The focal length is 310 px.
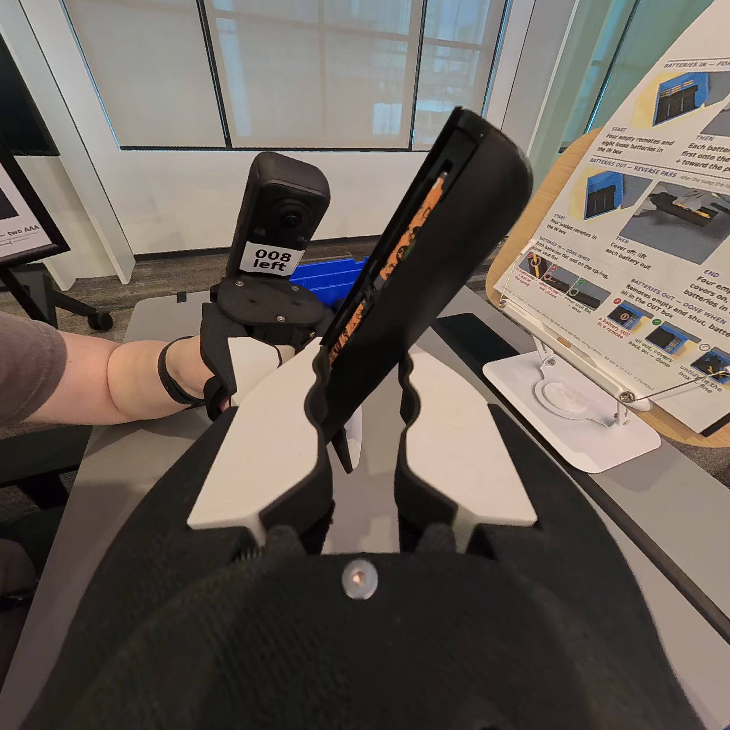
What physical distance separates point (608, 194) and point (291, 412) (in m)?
0.45

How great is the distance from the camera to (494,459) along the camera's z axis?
7.6 centimetres

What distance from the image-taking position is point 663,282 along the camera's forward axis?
0.30 m

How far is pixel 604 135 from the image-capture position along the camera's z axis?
0.36 meters

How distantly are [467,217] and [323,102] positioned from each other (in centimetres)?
306.9

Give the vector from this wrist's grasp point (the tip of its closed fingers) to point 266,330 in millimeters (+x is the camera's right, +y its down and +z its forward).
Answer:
(-63, -16, 55)

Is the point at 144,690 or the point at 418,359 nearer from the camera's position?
the point at 144,690

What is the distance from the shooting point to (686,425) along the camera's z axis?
0.914 feet

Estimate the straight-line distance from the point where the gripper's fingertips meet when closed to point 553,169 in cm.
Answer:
44.7

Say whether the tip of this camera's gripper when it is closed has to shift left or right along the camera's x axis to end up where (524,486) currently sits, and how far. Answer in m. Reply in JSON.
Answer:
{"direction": "right", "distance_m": 0.037}

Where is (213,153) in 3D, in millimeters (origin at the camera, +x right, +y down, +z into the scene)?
(-1120, -1561, 2264)

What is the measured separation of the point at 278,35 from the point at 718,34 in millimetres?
2771

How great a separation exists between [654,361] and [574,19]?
3607mm

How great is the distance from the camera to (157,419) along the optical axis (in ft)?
1.42

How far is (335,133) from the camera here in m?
2.53

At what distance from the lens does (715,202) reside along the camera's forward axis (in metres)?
0.28

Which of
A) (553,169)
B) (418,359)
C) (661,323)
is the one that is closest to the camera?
(418,359)

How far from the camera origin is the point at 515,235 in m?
0.45

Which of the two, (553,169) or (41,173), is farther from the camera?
(41,173)

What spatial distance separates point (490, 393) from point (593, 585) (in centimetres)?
47.9

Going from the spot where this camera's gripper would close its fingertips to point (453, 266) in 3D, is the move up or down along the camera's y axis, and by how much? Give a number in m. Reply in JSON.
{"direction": "up", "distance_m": 0.023}

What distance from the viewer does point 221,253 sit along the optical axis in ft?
8.88

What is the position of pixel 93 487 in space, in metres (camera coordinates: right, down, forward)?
(-0.319, 0.143, 0.359)

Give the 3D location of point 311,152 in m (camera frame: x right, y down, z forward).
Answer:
(-0.438, -1.731, 2.496)

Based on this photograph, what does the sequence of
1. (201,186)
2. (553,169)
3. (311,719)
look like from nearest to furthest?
(311,719), (553,169), (201,186)

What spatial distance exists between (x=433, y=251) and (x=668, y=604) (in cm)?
43.0

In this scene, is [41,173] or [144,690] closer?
[144,690]
